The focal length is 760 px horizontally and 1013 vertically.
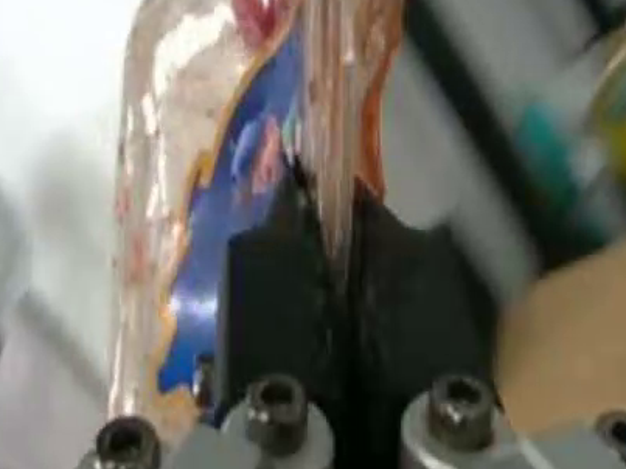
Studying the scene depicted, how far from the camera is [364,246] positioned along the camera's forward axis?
0.12 m

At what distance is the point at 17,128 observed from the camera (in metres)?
0.92

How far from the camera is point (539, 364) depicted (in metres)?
0.69

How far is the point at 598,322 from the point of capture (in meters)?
0.67

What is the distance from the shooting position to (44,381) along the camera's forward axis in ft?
3.67

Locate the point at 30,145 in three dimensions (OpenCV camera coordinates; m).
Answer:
(-0.359, -0.085, 0.932)

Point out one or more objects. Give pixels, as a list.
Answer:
- clear plastic clamshell tray (283, 48)

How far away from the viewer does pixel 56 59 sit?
2.752 ft

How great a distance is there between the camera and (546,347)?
69.8 cm

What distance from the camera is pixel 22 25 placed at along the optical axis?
82.3 cm

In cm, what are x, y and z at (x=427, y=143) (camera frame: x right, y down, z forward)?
(12.8, -7.8, 87.2)
